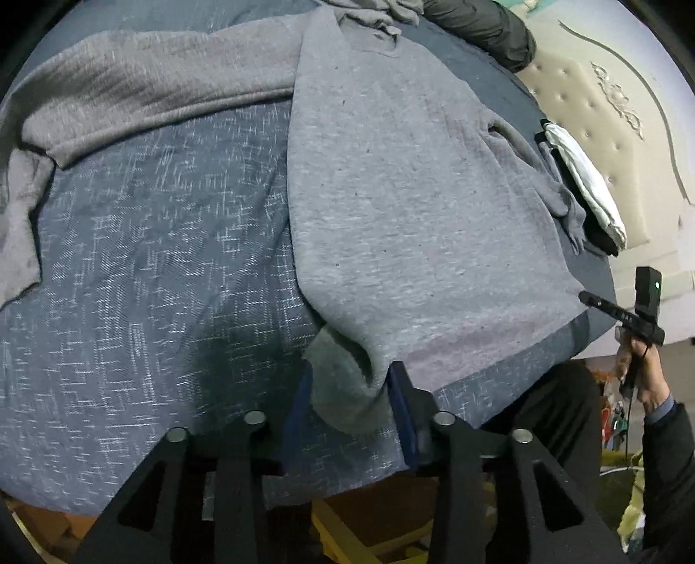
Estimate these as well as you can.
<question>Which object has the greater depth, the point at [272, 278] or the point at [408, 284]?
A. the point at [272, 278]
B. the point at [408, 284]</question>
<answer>B</answer>
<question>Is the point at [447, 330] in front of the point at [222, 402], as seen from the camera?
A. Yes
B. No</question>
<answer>B</answer>
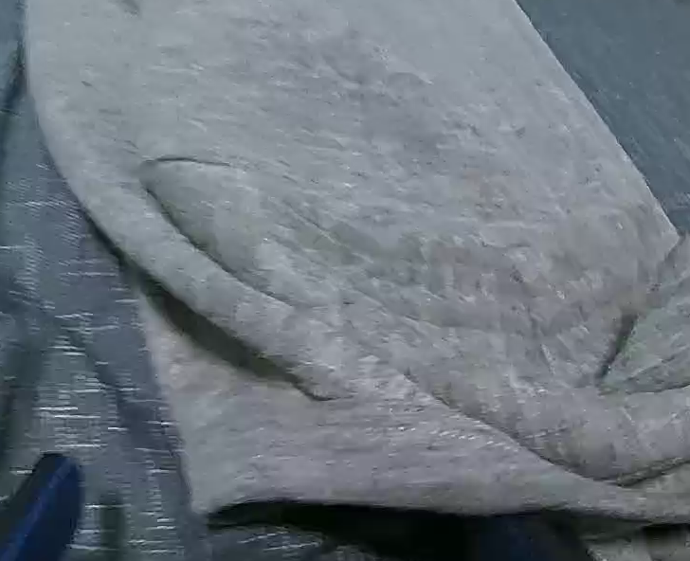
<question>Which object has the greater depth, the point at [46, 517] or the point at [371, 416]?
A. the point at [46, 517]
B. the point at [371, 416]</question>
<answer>B</answer>
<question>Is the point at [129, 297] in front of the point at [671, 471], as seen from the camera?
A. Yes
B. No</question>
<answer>B</answer>
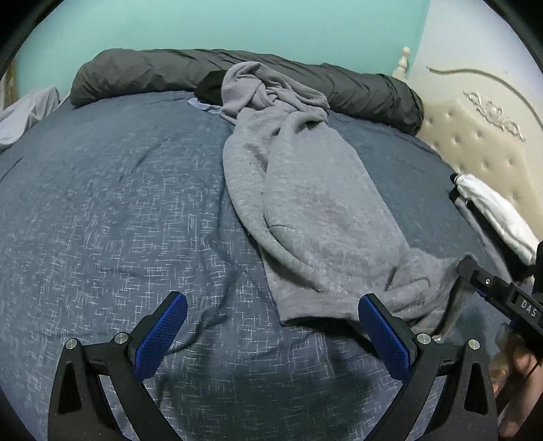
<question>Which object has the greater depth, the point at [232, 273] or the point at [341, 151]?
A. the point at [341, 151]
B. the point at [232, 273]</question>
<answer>A</answer>
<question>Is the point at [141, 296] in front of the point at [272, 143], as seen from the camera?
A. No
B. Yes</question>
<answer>B</answer>
